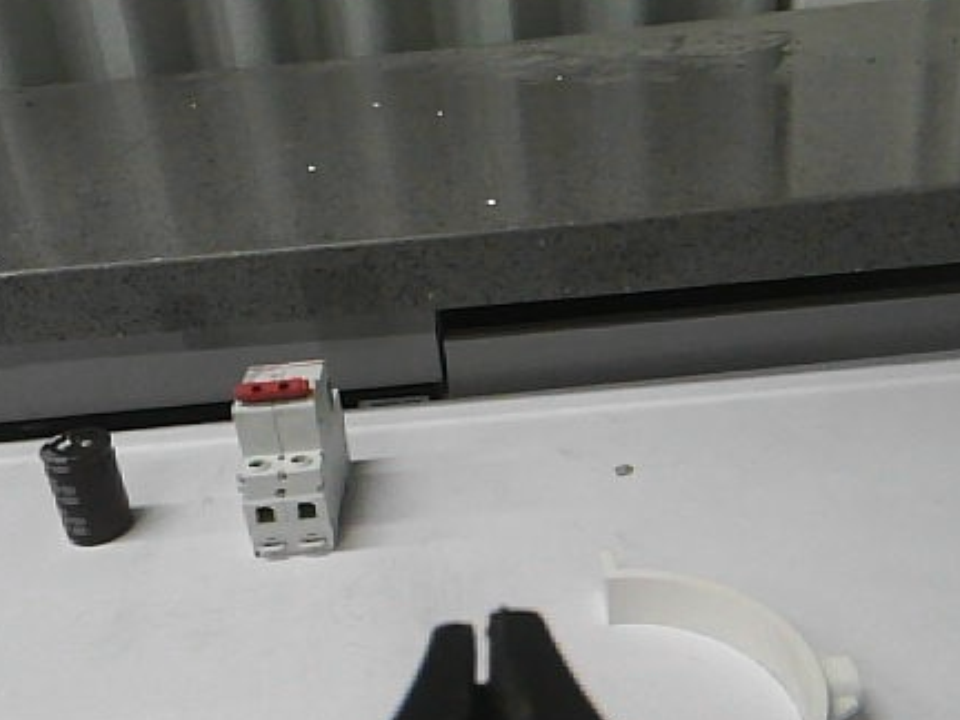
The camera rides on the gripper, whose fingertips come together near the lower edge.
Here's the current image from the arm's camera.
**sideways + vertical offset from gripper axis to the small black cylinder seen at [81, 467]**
Go 17.8 centimeters left and 12.3 centimeters down.

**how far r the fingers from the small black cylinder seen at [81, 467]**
40.1 centimeters away.

